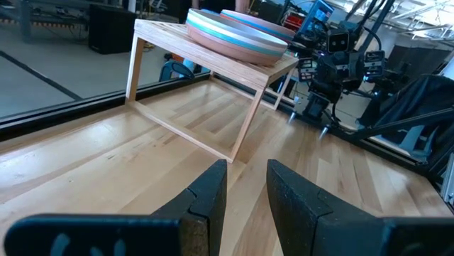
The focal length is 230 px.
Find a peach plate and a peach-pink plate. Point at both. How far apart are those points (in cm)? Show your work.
Peach plate: at (272, 28), depth ≈ 52.7 cm
Peach-pink plate: at (223, 35), depth ≈ 33.6 cm
Gap in the image plane ≈ 14.3 cm
Depth gap = 52.7 - 33.6 = 19.1 cm
Total distance = sqrt(gap in the image plane^2 + depth gap^2) = sqrt(14.3^2 + 19.1^2) = 23.9 cm
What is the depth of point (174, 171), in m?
0.352
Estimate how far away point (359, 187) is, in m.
0.486
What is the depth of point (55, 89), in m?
2.056
